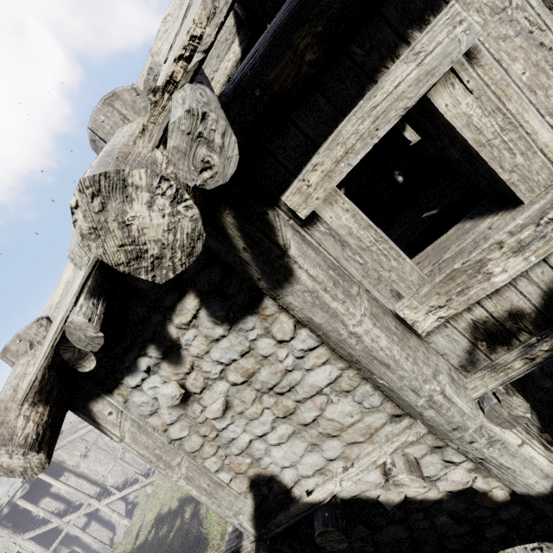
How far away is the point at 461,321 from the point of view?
2.16 m

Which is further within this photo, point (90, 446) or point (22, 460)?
point (90, 446)

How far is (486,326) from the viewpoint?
2141mm

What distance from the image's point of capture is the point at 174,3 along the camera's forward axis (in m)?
5.23

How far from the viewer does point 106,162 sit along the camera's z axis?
119 cm

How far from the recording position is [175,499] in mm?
19750

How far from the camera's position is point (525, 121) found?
163cm

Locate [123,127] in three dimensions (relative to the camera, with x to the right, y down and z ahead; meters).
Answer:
(-0.92, -0.90, 1.66)

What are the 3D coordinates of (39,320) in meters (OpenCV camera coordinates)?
(-2.45, 0.46, 2.85)

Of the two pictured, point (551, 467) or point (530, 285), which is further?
point (551, 467)

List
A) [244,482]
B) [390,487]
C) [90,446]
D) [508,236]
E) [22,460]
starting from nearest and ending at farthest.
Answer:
[508,236] → [22,460] → [390,487] → [244,482] → [90,446]

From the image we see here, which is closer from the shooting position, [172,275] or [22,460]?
[172,275]

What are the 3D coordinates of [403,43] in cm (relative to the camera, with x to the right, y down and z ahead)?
(73, -134, 159)

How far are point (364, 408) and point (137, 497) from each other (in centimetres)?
3532

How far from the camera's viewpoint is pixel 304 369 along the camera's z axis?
2.40 meters

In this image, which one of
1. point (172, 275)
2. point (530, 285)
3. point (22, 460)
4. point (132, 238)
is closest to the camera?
point (132, 238)

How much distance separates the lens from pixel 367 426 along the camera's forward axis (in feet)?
8.25

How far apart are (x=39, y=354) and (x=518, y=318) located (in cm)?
404

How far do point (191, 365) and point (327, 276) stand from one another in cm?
157

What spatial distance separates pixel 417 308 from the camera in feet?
6.81

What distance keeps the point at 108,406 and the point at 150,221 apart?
2.56 meters

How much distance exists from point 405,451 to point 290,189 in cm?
254

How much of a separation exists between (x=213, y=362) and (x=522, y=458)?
269 centimetres
